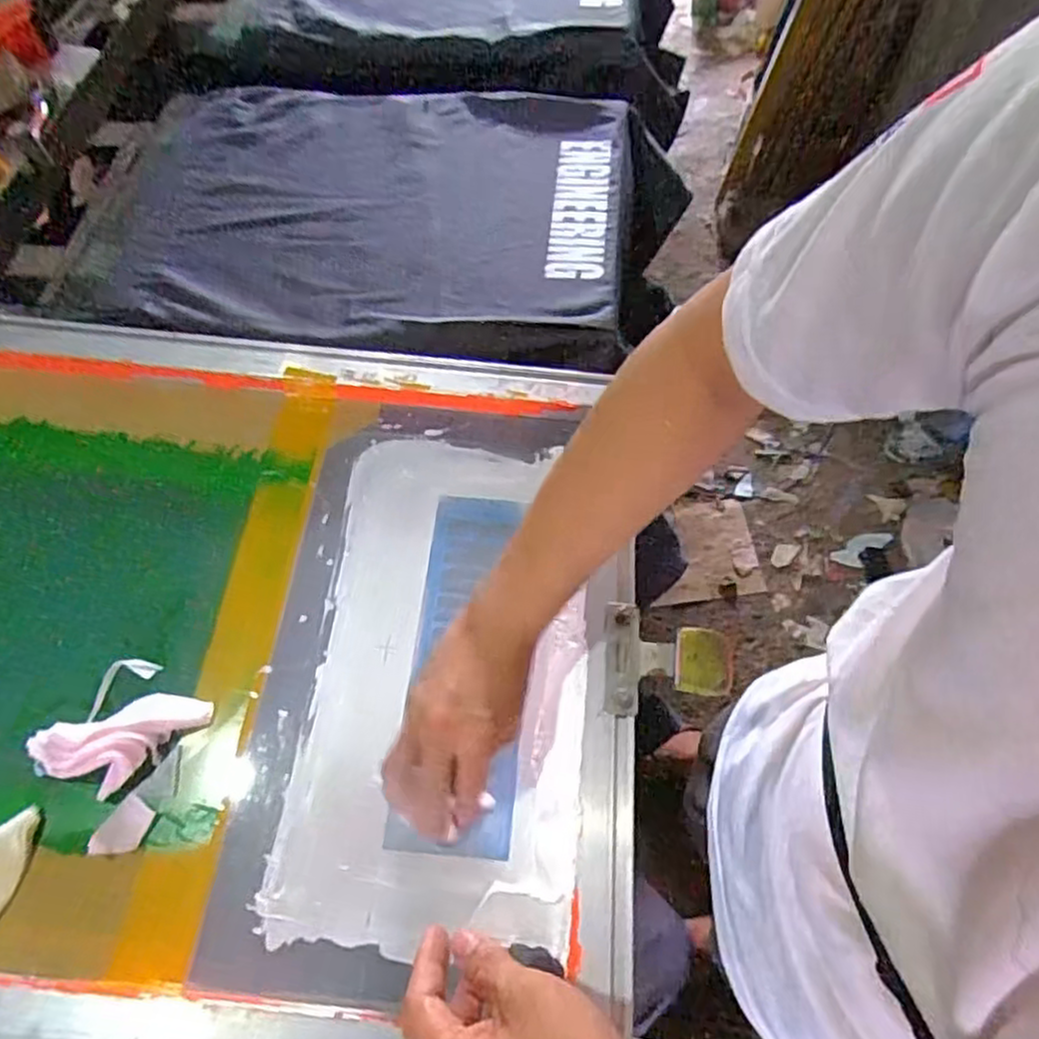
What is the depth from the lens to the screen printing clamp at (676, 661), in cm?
50.4
